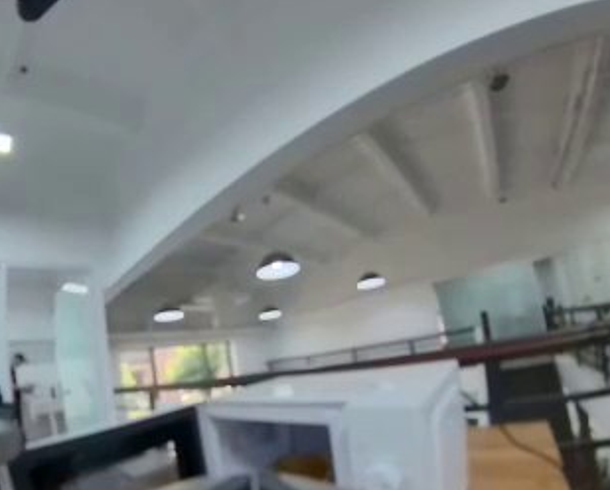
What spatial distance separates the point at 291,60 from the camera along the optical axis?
1727mm

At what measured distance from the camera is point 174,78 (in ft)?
8.477

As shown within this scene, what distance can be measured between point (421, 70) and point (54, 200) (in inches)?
143.69

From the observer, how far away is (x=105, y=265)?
296.8cm

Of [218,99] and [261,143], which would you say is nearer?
[261,143]

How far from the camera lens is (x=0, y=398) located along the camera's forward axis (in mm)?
1381

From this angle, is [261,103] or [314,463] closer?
[314,463]

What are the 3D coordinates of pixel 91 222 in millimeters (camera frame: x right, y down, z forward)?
(-2476, -396, 3041)

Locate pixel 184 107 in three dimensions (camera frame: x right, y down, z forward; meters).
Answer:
(-0.956, -1.194, 2.377)

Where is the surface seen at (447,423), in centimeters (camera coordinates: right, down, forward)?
(20.0, 22.4, 33.6)

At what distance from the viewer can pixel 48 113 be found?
229.7 centimetres

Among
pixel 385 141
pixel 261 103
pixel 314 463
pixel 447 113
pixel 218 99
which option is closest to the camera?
pixel 314 463

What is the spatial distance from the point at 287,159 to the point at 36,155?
118.51 inches

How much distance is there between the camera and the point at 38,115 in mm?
2254

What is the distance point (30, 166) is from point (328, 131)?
3.413 m

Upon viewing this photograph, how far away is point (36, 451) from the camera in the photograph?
210 millimetres

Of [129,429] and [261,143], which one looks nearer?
[129,429]

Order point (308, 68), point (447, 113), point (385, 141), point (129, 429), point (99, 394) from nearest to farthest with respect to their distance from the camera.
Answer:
point (129, 429)
point (308, 68)
point (99, 394)
point (447, 113)
point (385, 141)

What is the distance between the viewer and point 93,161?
304.5 cm

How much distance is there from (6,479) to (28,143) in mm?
3694

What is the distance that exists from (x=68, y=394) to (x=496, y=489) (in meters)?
4.264

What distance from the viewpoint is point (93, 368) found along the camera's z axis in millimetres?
2488

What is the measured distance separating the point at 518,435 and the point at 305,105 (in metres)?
1.652
